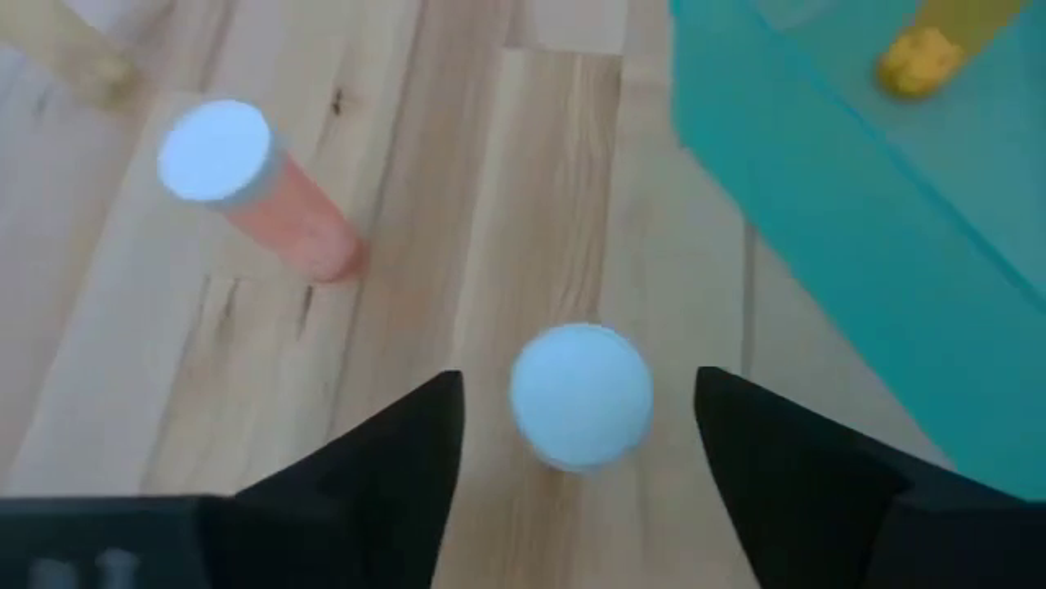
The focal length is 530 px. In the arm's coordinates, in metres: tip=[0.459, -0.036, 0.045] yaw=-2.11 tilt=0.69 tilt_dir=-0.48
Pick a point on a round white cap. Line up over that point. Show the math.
Round white cap: at (582, 383)
Spot straight below the gripper: (577, 392)
Offset right in the picture ~ 0.001 m
Offset up in the picture ~ -0.001 m
Picture right, in the arm's axes = (cos(yaw), sin(yaw)) = (cos(-2.11), sin(-2.11)) = (-0.513, -0.858)
Picture up, in the arm's axes = (-sin(yaw), cos(yaw)) = (0.858, -0.513)
Move = offset right * picture right + offset up * picture up = 0.001 * (-0.513, -0.858) + (-0.001) * (0.858, -0.513) = (-0.001, 0.000) m
Goal = tip + move = (0.459, -0.036) + (-0.001, 0.000) = (0.458, -0.036) m
Distance to move = sqrt((-0.001)**2 + 0.000**2) = 0.001 m
Lined up to begin with (within 0.02 m)? 0.001 < 0.02, so yes
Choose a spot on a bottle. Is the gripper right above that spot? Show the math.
Bottle: at (226, 169)
Spot straight below the gripper: (577, 392)
Offset right in the picture ~ -0.077 m
Offset up in the picture ~ 0.048 m
Picture right, in the arm's axes = (cos(yaw), sin(yaw)) = (cos(-2.11), sin(-2.11)) = (-0.513, -0.858)
Picture up, in the arm's axes = (-sin(yaw), cos(yaw)) = (0.858, -0.513)
Move = offset right * picture right + offset up * picture up = -0.077 * (-0.513, -0.858) + 0.048 * (0.858, -0.513) = (0.081, 0.041) m
Goal = tip + move = (0.459, -0.036) + (0.081, 0.041) = (0.540, 0.005) m
Distance to move = sqrt(0.081**2 + 0.041**2) = 0.091 m
Lined up (within 0.02 m)? 0.091 >= 0.02, so no
